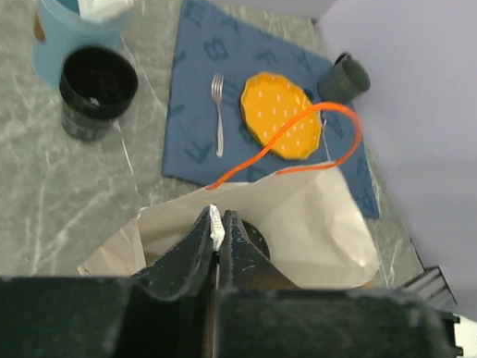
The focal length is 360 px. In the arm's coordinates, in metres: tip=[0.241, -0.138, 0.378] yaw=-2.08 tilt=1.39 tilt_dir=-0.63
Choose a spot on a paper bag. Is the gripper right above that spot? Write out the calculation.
Paper bag: at (303, 208)
Going straight down, the gripper lands at: (69, 306)
Offset right in the picture ≈ 0.195 m
Offset up in the picture ≈ 0.100 m
Picture right, in the arm's axes = (cos(yaw), sin(yaw)) = (cos(-2.08), sin(-2.08)) = (-0.487, -0.873)
Picture up, in the arm's axes = (-sin(yaw), cos(yaw)) = (0.873, -0.487)
Move = offset right · picture right + offset up · picture up = 0.195 · (-0.487, -0.873) + 0.100 · (0.873, -0.487) = (-0.008, -0.219) m
New position = tip + move = (0.241, -0.138) + (-0.008, -0.219) = (0.233, -0.357) m
Length of the move = √((-0.008)² + (-0.219)²) = 0.219 m
Lined up (within 0.02 m)? 0.219 ≥ 0.02, so no
